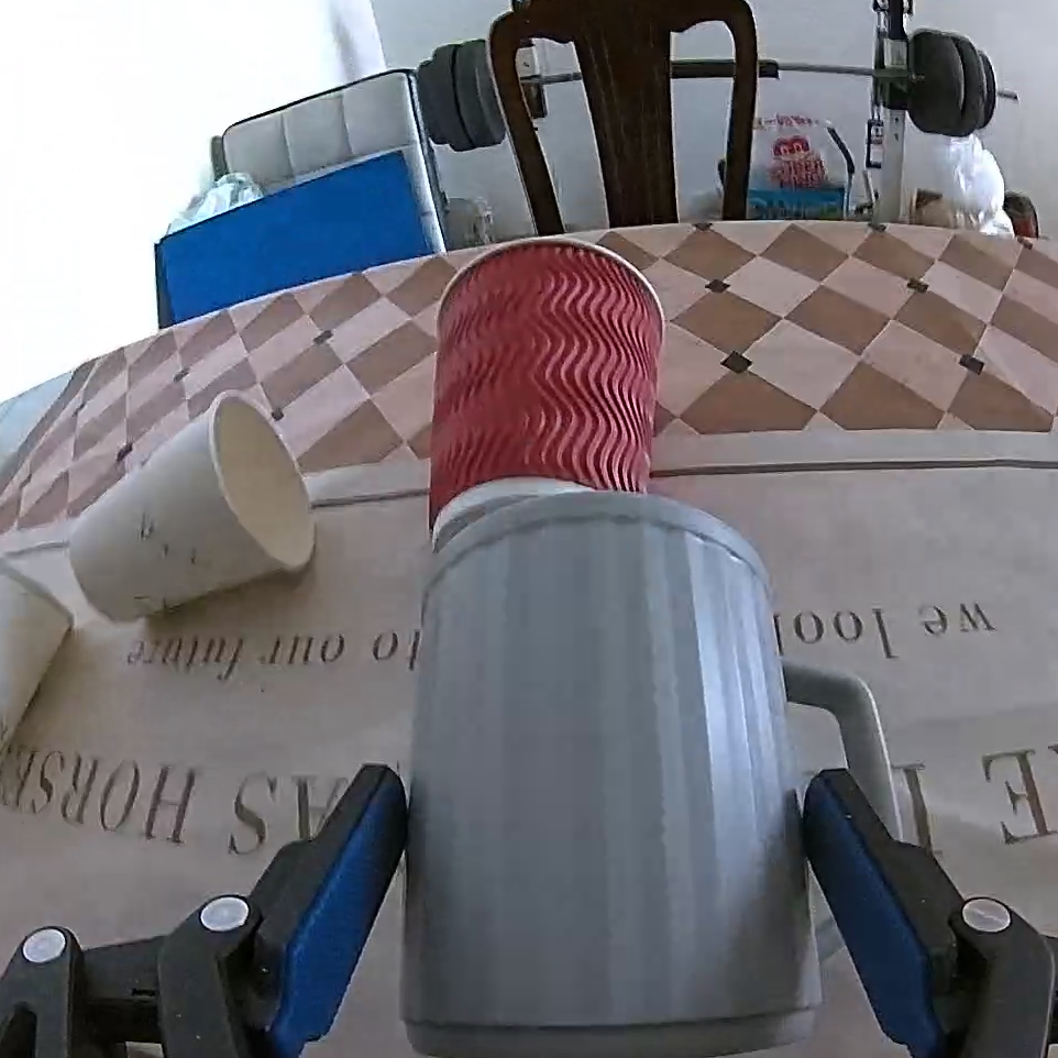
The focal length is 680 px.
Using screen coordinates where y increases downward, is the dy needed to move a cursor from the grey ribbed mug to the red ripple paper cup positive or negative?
negative
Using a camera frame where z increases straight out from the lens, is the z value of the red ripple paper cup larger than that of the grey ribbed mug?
yes
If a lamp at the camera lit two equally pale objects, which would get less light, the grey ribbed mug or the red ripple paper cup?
the red ripple paper cup
